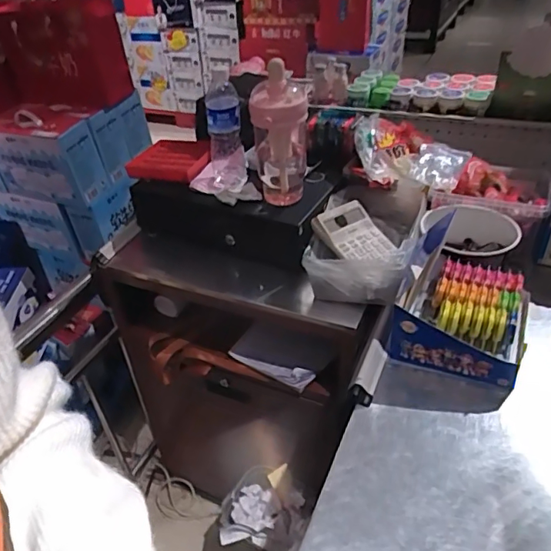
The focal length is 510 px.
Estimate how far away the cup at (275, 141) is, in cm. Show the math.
Edges: (278, 57), (278, 205)
Real size: about 26.0 cm
Size in pixels = 205 - 57 = 148 px
Depth = focal length * real size / size in pixels = 510 * 26.0 / 148 = 89.6 cm
